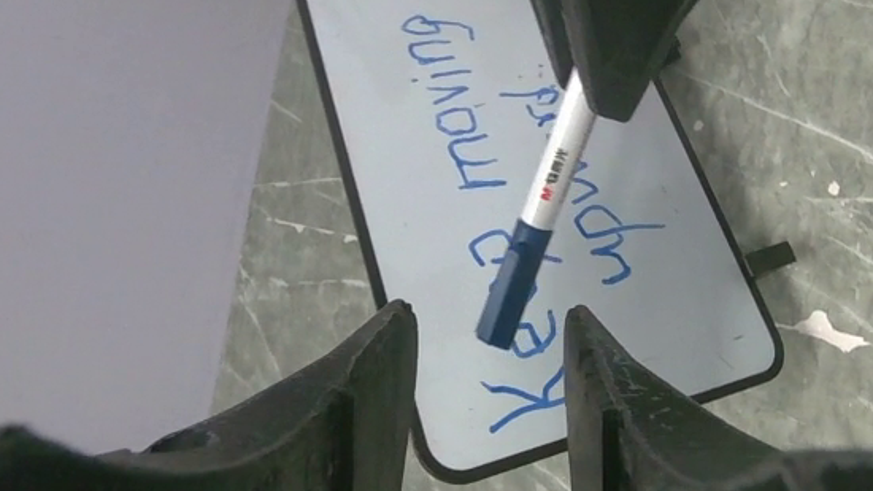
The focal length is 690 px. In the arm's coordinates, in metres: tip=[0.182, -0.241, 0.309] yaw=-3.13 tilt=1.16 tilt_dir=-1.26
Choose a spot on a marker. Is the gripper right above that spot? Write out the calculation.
Marker: at (508, 296)
Spot straight below the gripper: (807, 342)
Gap right in the image ≈ -0.023 m
Gap up in the image ≈ 0.008 m
Image right, in the arm's axes = (cos(yaw), sin(yaw)) = (cos(-3.13), sin(-3.13)) = (-1.000, -0.012)
Image up, in the arm's axes = (-sin(yaw), cos(yaw)) = (0.012, -1.000)
Move = gap right × image right + gap up × image up = -0.023 × (-1.000, -0.012) + 0.008 × (0.012, -1.000) = (0.023, -0.008) m
New position = tip + move = (0.182, -0.241) + (0.023, -0.008) = (0.205, -0.249) m
Length of the move = √(0.023² + (-0.008)²) = 0.024 m
Lined up (within 0.02 m)? 0.024 ≥ 0.02, so no
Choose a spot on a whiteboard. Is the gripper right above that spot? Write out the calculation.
Whiteboard: at (438, 89)
Spot straight below the gripper: (807, 342)
Gap right in the image ≈ -0.154 m
Gap up in the image ≈ 0.138 m
Image right, in the arm's axes = (cos(yaw), sin(yaw)) = (cos(-3.13), sin(-3.13)) = (-1.000, -0.012)
Image up, in the arm's axes = (-sin(yaw), cos(yaw)) = (0.012, -1.000)
Move = gap right × image right + gap up × image up = -0.154 × (-1.000, -0.012) + 0.138 × (0.012, -1.000) = (0.156, -0.136) m
New position = tip + move = (0.182, -0.241) + (0.156, -0.136) = (0.338, -0.377) m
Length of the move = √(0.156² + (-0.136)²) = 0.207 m
Lined up (within 0.02 m)? 0.207 ≥ 0.02, so no
